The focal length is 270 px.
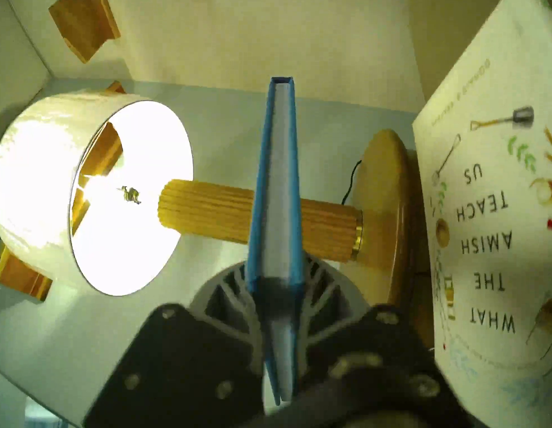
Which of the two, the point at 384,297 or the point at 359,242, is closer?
the point at 384,297

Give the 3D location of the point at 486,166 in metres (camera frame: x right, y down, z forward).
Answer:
(0.099, -0.021, 0.117)

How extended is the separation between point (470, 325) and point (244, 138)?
1136 mm

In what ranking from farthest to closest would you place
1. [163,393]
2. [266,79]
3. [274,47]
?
1. [266,79]
2. [274,47]
3. [163,393]

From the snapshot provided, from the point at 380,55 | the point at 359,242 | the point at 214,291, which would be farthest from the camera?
the point at 380,55

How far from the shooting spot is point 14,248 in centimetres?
48.1

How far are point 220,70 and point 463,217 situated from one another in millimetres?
1335

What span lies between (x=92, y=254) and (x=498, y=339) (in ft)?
2.925

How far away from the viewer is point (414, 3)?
0.870 feet

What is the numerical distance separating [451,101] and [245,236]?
1.501 ft

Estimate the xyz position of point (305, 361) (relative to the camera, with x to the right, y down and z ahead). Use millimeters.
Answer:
(7, 36, 66)

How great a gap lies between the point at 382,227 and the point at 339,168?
0.727m

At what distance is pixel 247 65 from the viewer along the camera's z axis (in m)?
1.163

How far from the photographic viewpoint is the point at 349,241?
532mm

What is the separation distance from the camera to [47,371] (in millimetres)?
755

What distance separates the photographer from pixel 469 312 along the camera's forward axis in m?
0.133

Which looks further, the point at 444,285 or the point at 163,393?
the point at 444,285

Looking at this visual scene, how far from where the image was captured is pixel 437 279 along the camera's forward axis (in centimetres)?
16.9

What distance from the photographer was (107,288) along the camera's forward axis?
562 mm

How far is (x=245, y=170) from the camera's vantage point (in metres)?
1.092

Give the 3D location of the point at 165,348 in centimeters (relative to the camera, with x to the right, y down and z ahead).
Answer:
(-2.8, 3.4, 6.7)

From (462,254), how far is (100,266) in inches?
30.21

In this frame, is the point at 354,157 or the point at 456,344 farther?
the point at 354,157
